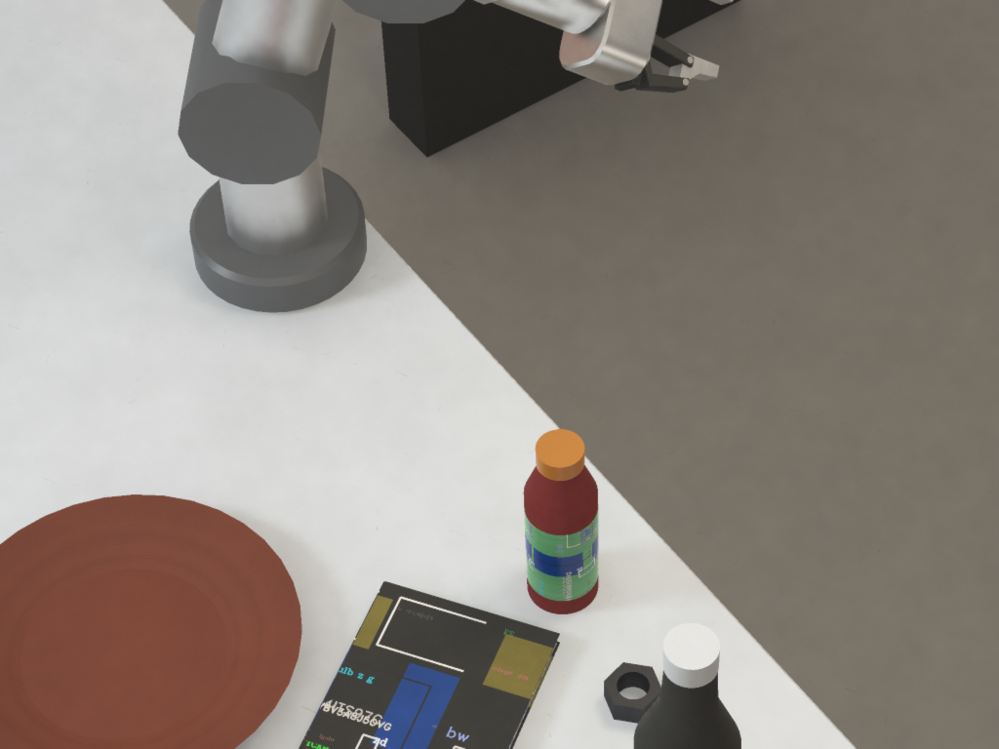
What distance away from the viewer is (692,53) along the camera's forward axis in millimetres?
3067

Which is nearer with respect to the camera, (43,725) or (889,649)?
(43,725)

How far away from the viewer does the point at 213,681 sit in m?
1.667

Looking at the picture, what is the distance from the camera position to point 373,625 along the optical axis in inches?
66.24

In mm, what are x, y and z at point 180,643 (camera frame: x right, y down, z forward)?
(-203, 171, 1686)

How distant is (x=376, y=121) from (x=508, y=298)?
1.033 ft

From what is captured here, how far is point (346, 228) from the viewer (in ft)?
6.159

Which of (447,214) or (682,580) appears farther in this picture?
(447,214)

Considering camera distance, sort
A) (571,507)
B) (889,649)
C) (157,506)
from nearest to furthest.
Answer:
(571,507)
(157,506)
(889,649)

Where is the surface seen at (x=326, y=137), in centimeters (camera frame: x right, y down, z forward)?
(-19.6, -26.9, 299.5)

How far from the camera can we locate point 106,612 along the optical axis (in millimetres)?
1703

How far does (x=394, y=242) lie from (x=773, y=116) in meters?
0.462

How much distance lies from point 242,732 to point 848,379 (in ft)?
4.093

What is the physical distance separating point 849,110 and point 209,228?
1282 millimetres

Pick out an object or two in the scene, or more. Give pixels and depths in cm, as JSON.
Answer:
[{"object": "nut", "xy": [630, 680], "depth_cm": 165.3}, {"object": "plate", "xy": [141, 628], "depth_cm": 169.5}]

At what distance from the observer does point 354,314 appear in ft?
6.138

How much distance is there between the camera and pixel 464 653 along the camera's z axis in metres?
1.666

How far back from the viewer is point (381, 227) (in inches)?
114.16
